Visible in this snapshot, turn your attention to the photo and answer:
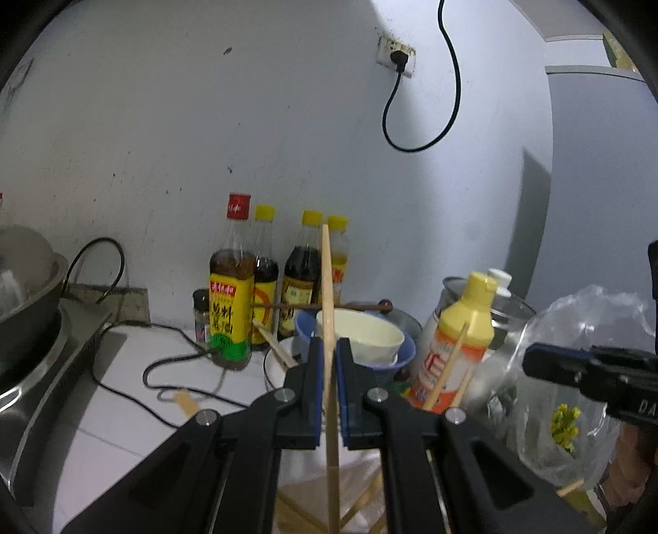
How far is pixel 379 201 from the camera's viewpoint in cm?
47.8

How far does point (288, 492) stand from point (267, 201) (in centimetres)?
41.0

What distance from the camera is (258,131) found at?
0.366 metres

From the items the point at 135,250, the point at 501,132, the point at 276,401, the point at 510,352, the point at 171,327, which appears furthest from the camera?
the point at 501,132

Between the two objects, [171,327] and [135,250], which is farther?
[171,327]

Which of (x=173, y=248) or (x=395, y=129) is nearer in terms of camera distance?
(x=173, y=248)

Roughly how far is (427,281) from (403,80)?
1.576 feet

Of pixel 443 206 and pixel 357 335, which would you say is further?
pixel 443 206

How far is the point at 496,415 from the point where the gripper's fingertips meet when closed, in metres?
0.225

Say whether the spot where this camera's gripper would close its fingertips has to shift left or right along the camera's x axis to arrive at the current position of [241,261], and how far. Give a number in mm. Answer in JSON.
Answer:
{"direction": "left", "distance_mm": 111}

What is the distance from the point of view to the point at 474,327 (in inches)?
6.85

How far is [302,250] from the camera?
1.315ft

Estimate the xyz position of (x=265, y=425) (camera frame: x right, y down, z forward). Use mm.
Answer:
(-17, 42, 63)

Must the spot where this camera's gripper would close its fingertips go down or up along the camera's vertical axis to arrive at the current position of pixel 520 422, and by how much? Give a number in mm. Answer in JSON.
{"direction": "down", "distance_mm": 111}

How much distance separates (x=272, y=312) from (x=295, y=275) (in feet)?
0.261

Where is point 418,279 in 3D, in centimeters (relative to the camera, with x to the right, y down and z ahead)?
(21.9, 0.0, 57.5)

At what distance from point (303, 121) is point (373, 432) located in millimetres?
457

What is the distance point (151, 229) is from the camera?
362 millimetres

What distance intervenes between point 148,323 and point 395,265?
53.4cm

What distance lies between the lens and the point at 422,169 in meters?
0.482

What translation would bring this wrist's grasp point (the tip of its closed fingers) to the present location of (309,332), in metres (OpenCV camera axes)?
(-0.021, 0.033, 0.188)

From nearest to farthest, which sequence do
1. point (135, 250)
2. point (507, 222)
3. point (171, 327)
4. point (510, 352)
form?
point (510, 352) < point (135, 250) < point (171, 327) < point (507, 222)

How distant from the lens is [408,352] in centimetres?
30.4

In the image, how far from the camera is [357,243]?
0.494 m

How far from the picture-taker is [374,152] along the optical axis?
0.440 metres

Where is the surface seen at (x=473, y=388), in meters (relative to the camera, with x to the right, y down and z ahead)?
(0.169, 0.126, 0.234)

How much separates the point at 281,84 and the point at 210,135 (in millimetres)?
154
